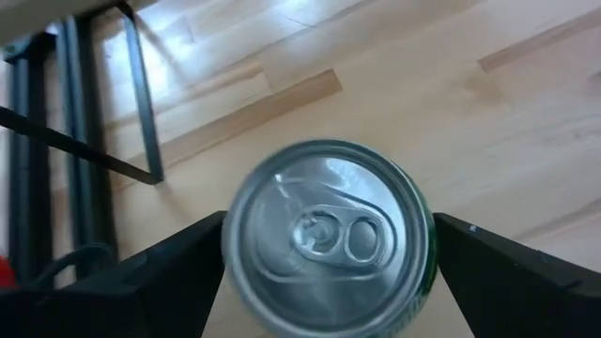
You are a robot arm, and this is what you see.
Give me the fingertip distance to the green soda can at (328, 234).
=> The gap is 29mm.
